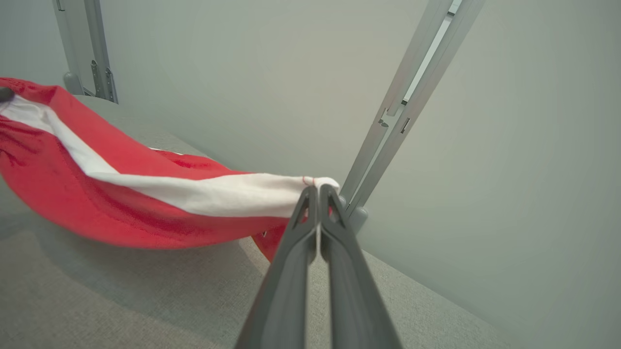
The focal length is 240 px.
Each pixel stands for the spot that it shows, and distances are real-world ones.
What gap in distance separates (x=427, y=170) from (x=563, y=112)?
9.51 inches

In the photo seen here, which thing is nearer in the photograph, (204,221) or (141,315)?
(204,221)

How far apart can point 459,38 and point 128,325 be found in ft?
1.96

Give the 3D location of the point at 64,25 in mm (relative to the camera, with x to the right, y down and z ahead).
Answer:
(-759, -459, 694)

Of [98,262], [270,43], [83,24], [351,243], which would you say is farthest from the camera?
[83,24]

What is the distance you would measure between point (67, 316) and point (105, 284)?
1.39 inches

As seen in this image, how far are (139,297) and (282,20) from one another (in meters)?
0.56

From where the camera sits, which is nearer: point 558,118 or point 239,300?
point 239,300

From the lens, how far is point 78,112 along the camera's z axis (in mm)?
189

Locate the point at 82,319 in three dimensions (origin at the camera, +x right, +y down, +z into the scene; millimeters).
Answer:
(-197, 127, 197)

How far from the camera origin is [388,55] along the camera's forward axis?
0.47 metres

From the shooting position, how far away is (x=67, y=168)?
0.18 metres

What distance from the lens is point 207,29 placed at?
0.61 m

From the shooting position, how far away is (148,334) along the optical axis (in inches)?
8.03

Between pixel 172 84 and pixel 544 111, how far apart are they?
0.93m

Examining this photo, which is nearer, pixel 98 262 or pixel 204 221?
pixel 204 221

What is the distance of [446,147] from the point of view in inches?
19.37

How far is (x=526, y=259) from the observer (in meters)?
0.51

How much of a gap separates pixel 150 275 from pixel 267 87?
49.6 cm

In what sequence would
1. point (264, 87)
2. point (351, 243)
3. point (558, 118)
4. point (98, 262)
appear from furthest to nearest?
point (264, 87), point (558, 118), point (98, 262), point (351, 243)

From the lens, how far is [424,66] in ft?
1.48

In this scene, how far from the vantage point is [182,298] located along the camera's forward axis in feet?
0.77

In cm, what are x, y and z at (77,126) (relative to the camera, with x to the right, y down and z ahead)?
(-17.9, -3.6, 17.9)
